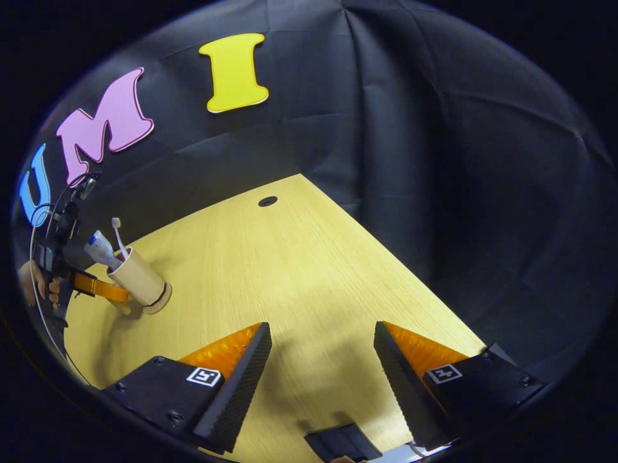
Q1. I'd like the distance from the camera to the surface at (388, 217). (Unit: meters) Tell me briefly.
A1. The depth is 0.575 meters.

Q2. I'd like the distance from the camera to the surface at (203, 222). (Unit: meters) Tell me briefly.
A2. The depth is 0.519 meters.

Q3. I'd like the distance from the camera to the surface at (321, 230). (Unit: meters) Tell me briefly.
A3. The depth is 0.369 meters.

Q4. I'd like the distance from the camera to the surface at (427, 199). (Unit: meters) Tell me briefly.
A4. The depth is 0.465 meters.

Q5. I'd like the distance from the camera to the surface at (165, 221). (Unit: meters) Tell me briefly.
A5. The depth is 0.568 meters.

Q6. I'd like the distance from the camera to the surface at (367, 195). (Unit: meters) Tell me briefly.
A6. The depth is 0.601 meters.

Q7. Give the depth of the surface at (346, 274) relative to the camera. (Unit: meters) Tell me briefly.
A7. It's about 0.269 meters away.

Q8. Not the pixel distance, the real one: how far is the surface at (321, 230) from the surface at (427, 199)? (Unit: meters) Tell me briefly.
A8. My estimate is 0.309 meters.

